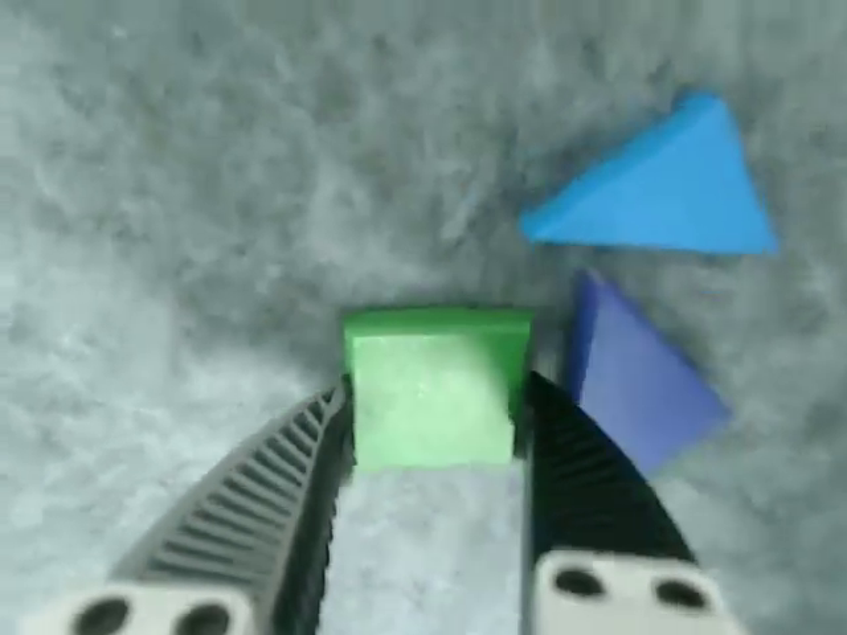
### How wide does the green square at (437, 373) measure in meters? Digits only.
0.033

